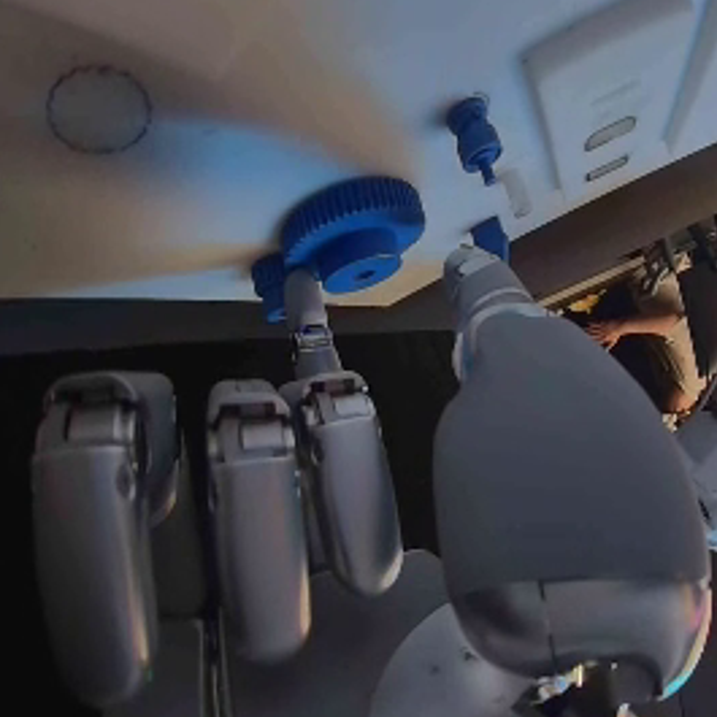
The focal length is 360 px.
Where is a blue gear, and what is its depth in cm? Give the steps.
Pixel: (353, 236)
Opposite edges: (281, 253), (423, 217)
Size in the image = sqrt((423 - 281)^2 + (253 - 217)^2) = 146 px
True size ≈ 5.6 cm
Distance = focal length * true size / size in the image = 360 * 5.6 / 146 = 13.8 cm
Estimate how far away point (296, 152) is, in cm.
10.0
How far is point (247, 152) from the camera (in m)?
0.091
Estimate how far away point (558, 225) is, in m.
0.263
